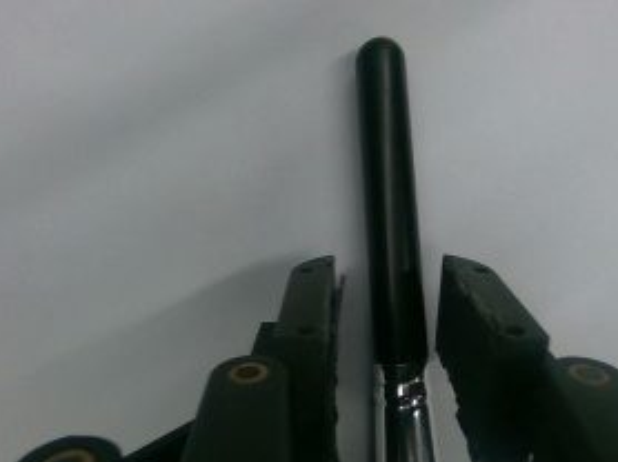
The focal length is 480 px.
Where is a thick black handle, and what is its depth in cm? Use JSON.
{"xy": [390, 223], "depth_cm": 9.5}
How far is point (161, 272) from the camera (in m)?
0.113
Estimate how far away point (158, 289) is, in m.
0.112
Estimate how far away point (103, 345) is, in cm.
11.1
